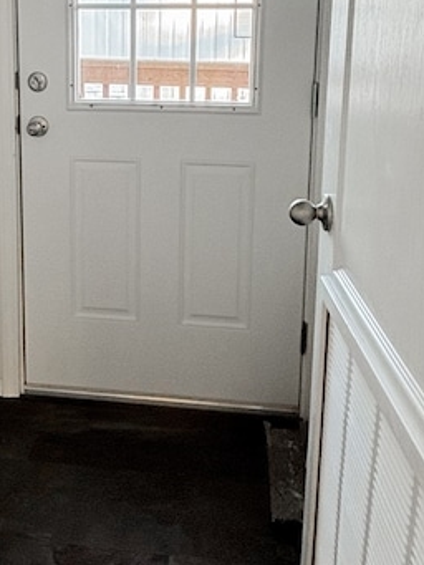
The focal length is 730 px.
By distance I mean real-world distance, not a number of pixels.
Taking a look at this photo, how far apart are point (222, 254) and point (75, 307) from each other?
1.66 feet

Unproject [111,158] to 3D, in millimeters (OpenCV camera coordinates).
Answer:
(-306, -381, 2192)

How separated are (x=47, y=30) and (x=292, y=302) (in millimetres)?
1111

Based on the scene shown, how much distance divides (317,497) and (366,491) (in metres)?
0.37

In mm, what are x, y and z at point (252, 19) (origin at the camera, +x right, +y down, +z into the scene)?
(122, -758, 2033)

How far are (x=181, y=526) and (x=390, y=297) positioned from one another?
3.88 feet

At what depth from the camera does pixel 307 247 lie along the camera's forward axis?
2.27 m

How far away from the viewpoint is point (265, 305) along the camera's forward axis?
235 cm

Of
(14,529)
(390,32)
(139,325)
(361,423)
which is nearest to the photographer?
(390,32)

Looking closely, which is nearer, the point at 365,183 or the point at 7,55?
the point at 365,183

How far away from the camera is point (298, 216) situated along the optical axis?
1.34 meters

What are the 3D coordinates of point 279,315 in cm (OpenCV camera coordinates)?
(20, 9, 236)

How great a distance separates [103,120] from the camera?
2.14 meters

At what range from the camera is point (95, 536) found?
1.93 m

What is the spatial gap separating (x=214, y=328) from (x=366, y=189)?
134 cm

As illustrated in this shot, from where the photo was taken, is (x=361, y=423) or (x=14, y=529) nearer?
(x=361, y=423)

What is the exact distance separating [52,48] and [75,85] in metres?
0.13

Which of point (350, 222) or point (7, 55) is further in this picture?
point (7, 55)

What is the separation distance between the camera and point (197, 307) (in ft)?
7.77

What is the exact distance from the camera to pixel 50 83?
2.09 metres

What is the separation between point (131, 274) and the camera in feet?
7.67

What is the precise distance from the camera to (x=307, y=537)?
159 centimetres

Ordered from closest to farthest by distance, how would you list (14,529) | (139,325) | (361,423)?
(361,423) → (14,529) → (139,325)
